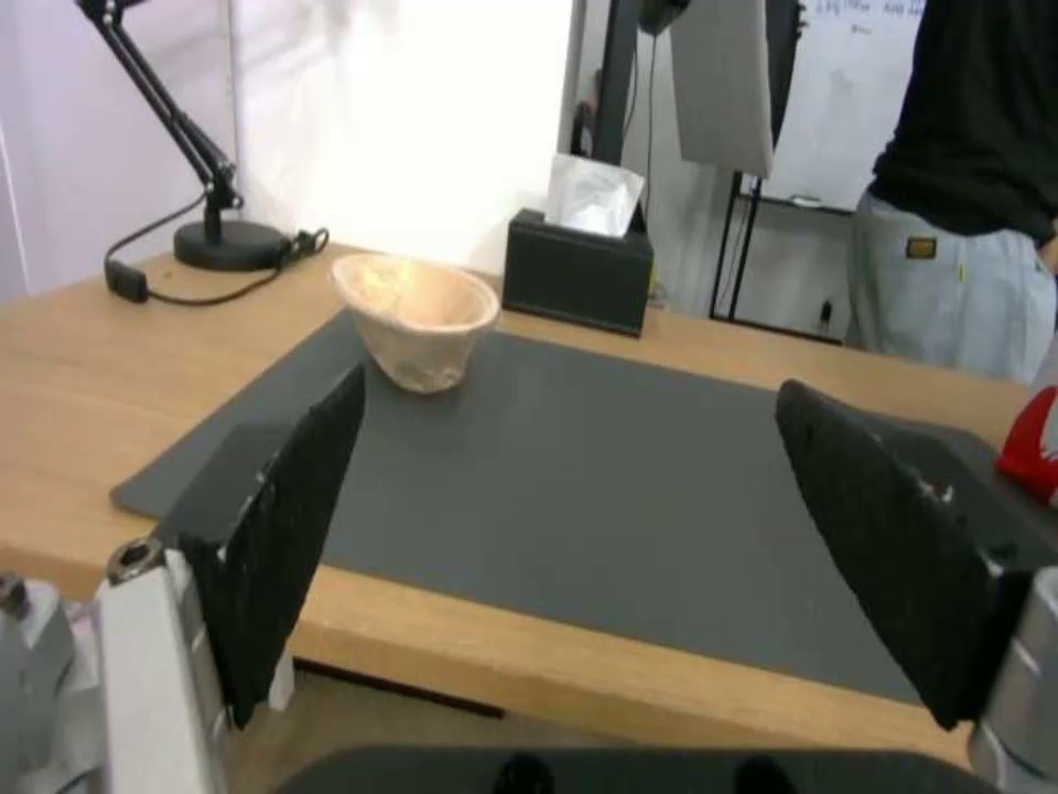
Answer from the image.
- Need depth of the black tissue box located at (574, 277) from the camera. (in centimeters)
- 73.7 cm
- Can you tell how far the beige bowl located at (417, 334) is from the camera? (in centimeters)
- 44.5 cm
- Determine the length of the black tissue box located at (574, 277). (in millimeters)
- 198 mm
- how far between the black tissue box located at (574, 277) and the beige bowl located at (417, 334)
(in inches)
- 13.5 in
